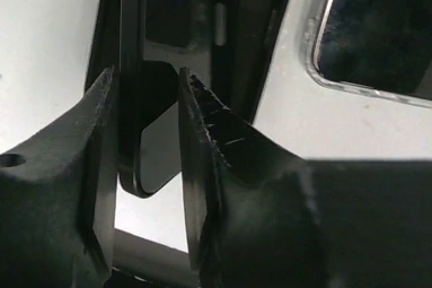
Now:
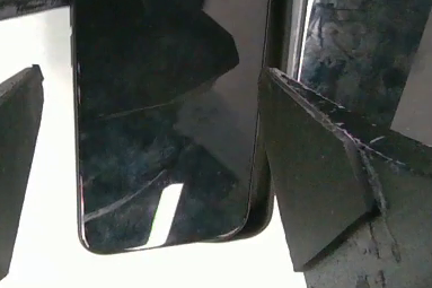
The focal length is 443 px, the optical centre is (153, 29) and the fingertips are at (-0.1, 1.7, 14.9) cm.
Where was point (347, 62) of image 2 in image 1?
out of view
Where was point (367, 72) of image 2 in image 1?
[395, 11]
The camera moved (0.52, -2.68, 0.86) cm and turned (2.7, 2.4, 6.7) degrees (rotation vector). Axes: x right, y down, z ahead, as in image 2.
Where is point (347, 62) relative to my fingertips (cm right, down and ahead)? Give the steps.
Same point in image 1: out of view, so can't triangulate
Estimated depth: about 17.1 cm
Right of the camera = (x - centre x) * depth / focal length = (347 - 153) * 17.1 / 443 = 7.5 cm
Down from the camera = (y - centre y) * depth / focal length = (62 - 29) * 17.1 / 443 = 1.3 cm
From the fingertips = (right, down, depth) - fingertips = (7.5, 1.3, 17.1) - (-0.1, 1.7, 14.9) = (7.6, -0.4, 2.2) cm
Would closing now pinch that exact spot? no
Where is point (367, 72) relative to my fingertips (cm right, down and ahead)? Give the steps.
Same point in image 1: (395, 11)
Lens distortion: small
With the camera's turn undone = (395, 11) rotated by (-2.7, -2.4, -6.7) degrees = (369, 6)
Disparity in y = 6 - 72 = -66 px
Pixels from centre = 6 - 29 = -23 px
Depth = (focal length * move down - pixels from centre * move ahead) / disparity = (443 * (-2.68) - (-23) * 0.86) / (-66) = (-1187.24 - (-19.78)) / (-66) = -1167.46 / (-66) = 17.7 cm
Right of the camera = (x - centre x) * depth / focal length = (367 - 153) * 17.7 / 443 = 8.6 cm
Down from the camera = (y - centre y) * depth / focal length = (72 - 29) * 17.7 / 443 = 1.7 cm
From the fingertips = (right, down, depth) - fingertips = (8.6, 1.7, 17.7) - (-0.1, 1.7, 14.9) = (8.7, 0.0, 2.8) cm
Would closing now pinch that exact spot? no
